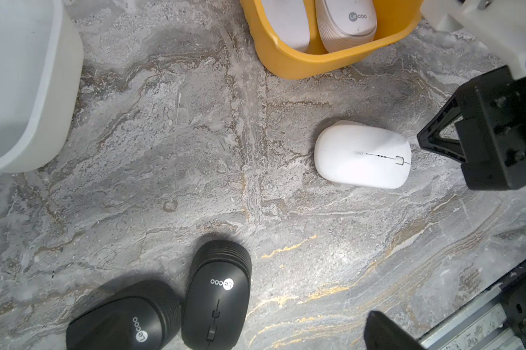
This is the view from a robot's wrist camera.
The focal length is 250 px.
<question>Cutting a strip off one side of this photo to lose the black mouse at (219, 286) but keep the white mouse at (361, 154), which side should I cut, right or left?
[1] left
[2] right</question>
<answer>[1] left</answer>
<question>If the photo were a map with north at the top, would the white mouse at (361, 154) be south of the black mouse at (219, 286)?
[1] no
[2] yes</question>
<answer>[1] no</answer>
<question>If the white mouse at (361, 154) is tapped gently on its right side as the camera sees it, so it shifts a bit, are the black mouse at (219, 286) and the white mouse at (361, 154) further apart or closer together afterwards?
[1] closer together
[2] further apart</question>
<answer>[1] closer together</answer>
